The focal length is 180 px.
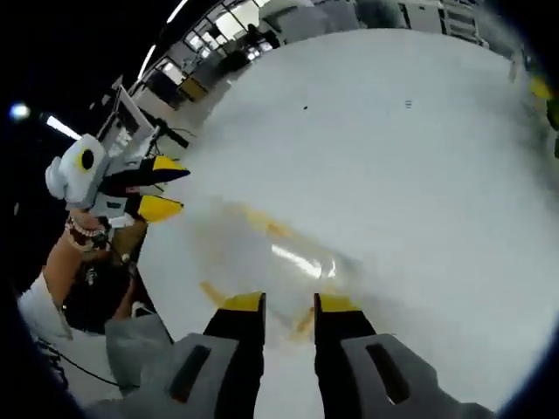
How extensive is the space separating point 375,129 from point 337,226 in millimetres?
171

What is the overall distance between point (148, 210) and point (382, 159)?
0.972ft

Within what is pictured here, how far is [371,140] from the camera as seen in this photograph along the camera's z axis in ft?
0.82

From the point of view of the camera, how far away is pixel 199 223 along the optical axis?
1.229 ft

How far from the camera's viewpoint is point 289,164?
0.31m

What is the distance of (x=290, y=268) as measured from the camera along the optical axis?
0.24m

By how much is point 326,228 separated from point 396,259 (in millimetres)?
99

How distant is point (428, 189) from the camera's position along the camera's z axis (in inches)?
7.25

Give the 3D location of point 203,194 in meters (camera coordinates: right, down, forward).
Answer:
(-0.197, -0.044, 0.410)

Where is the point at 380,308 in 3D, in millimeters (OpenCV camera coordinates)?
(105, 108, 167)

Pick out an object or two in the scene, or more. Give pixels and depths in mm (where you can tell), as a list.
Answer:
- white table (393, 157): 222 mm
- clear plastic container (275, 253)

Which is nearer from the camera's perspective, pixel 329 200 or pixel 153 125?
pixel 329 200

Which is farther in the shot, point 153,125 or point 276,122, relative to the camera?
point 153,125

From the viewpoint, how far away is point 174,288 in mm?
344

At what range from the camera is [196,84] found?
3532mm

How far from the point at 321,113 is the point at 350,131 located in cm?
8.4

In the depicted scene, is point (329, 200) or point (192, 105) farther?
point (192, 105)

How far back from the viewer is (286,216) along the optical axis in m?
0.27
